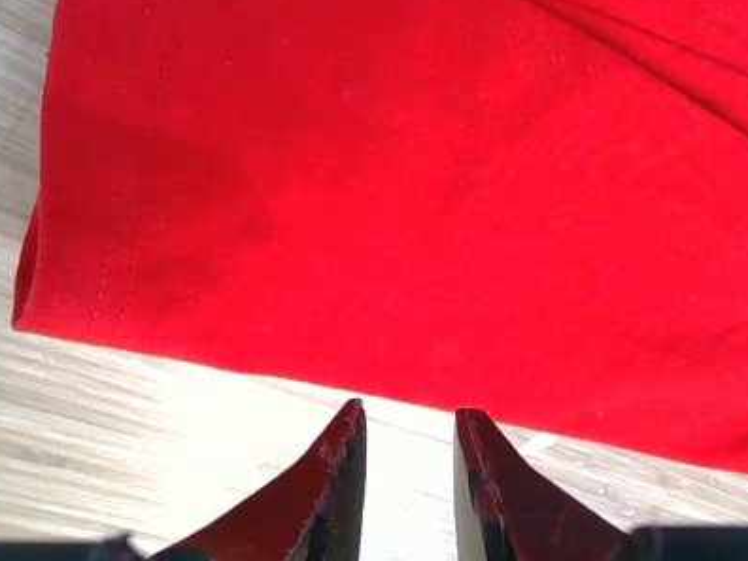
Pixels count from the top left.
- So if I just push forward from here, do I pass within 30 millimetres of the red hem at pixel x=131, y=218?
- no
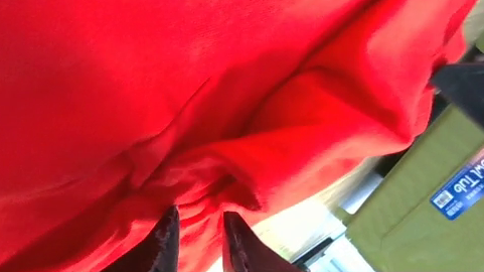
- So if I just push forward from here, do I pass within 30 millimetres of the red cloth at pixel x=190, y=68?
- no
